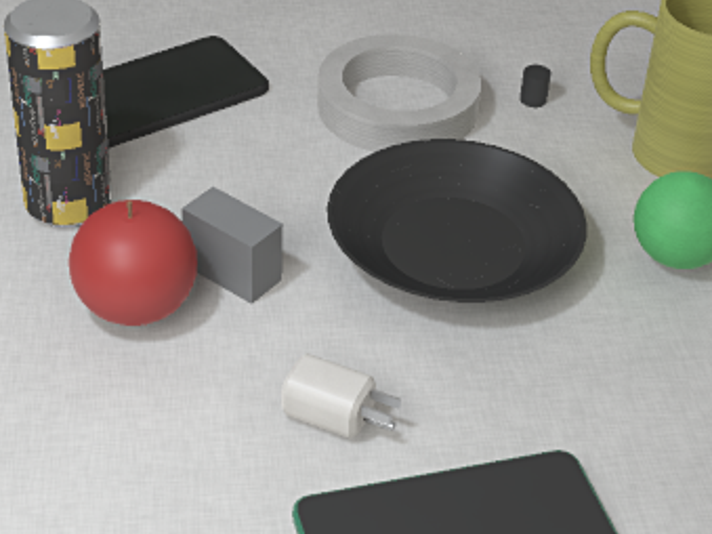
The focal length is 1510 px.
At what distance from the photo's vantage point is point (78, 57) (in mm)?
820

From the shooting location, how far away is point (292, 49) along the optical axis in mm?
1056

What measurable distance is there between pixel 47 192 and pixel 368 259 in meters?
0.19

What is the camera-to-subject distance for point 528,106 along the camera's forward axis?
1.01m

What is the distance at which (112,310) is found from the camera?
2.635 feet

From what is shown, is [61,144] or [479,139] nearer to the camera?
[61,144]

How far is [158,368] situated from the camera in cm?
81.1

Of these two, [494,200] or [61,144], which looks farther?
[494,200]

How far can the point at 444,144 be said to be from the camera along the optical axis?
93.9 centimetres

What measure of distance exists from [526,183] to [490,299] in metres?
0.12

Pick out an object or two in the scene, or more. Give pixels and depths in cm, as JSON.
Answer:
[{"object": "can", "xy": [59, 108], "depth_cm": 83.5}, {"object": "cap", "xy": [534, 87], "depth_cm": 100.3}, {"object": "plate", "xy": [456, 219], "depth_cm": 91.4}]

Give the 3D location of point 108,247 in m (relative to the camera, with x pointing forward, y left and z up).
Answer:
(0.794, 0.131, 0.010)

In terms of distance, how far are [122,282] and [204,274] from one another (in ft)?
0.27

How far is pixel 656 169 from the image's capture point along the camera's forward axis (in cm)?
96.0

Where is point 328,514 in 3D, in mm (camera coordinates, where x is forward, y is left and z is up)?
(732, 13, -118)

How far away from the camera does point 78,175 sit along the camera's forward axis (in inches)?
34.24

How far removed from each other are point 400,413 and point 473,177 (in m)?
0.20
